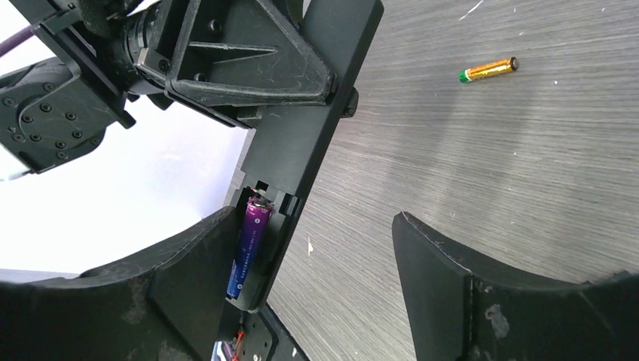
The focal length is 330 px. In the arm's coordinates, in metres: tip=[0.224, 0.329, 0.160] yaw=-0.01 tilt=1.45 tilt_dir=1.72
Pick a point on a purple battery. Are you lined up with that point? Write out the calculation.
Purple battery: pixel (258, 207)
Going straight down, the gripper lands at: (314, 218)
Error right in the picture ~ 0.000 m
Error up in the picture ~ -0.002 m
Picture right, in the arm's axes = (cos(yaw), sin(yaw)) = (cos(-0.01), sin(-0.01)) = (1.000, -0.010)
Picture up, in the arm's axes = (-sin(yaw), cos(yaw)) = (0.010, 1.000)
Move = error right * picture right + error up * picture up = 0.000 * (1.000, -0.010) + (-0.002) * (0.010, 1.000) = (0.000, -0.002) m
New position = tip + move = (0.224, 0.329) + (0.000, -0.002) = (0.224, 0.327) m
Length of the move = sqrt(0.000**2 + (-0.002)**2) = 0.002 m
Lined up (within 0.02 m)? 0.002 < 0.02, so yes
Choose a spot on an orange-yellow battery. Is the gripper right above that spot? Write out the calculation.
Orange-yellow battery: pixel (506, 65)
Going straight down, the gripper lands at: (314, 218)
Error right in the picture ~ 0.062 m
Error up in the picture ~ 0.134 m
Picture right, in the arm's axes = (cos(yaw), sin(yaw)) = (cos(-0.01), sin(-0.01)) = (1.000, -0.010)
Picture up, in the arm's axes = (-sin(yaw), cos(yaw)) = (0.010, 1.000)
Move = error right * picture right + error up * picture up = 0.062 * (1.000, -0.010) + 0.134 * (0.010, 1.000) = (0.063, 0.133) m
New position = tip + move = (0.224, 0.329) + (0.063, 0.133) = (0.287, 0.462) m
Length of the move = sqrt(0.063**2 + 0.133**2) = 0.147 m
Lined up (within 0.02 m)? 0.147 >= 0.02, so no
